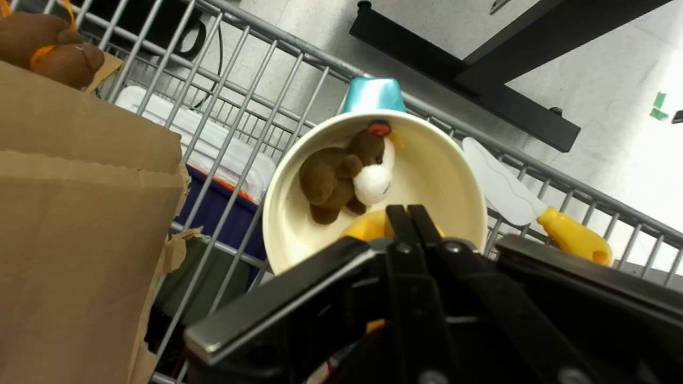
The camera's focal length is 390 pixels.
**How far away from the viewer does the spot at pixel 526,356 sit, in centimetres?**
Close to 7.8 cm.

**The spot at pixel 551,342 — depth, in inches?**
The depth is 3.1 in.

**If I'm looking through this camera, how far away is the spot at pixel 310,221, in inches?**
It's about 10.2 in away.

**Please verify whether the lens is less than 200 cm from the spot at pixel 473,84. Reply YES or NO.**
YES

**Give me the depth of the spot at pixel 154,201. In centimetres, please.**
22.9 cm.

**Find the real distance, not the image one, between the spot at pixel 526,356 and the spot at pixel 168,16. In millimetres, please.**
Looks like 950 mm.

